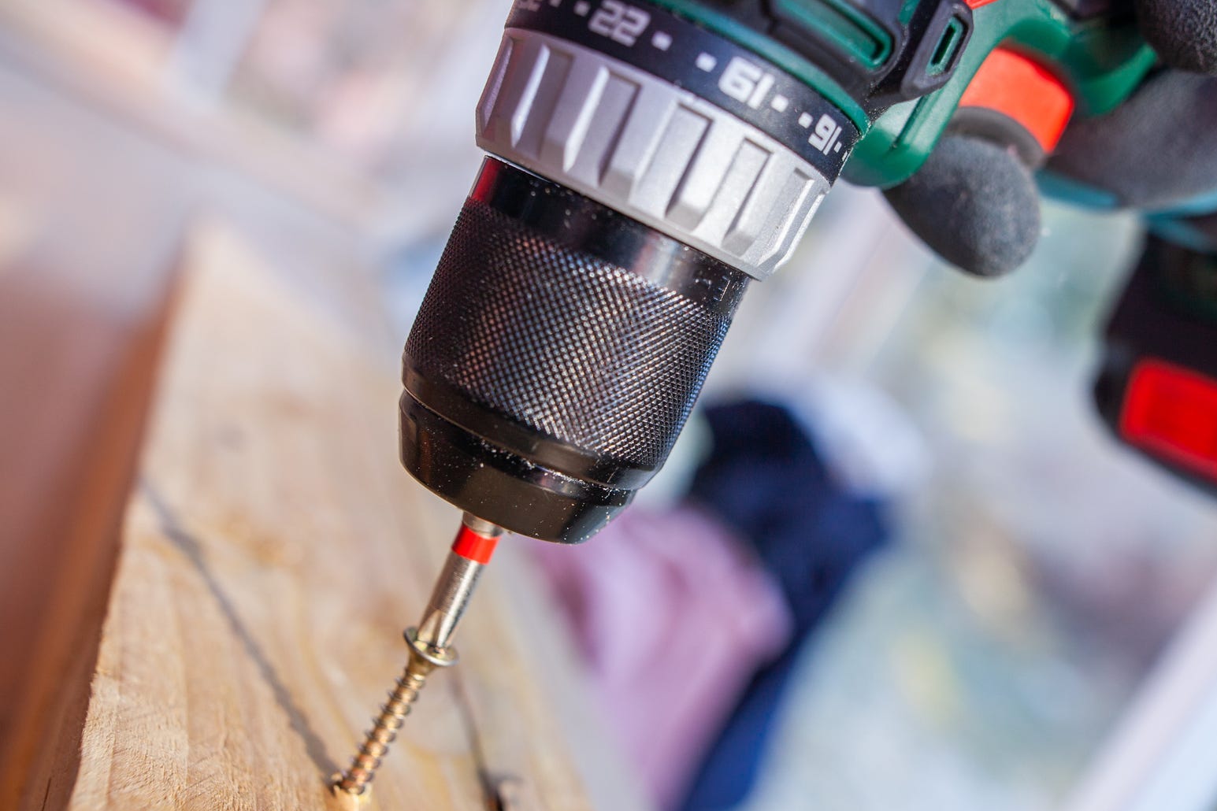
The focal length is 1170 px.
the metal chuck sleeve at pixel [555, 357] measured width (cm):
4.4
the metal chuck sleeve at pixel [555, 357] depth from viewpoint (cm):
15.4
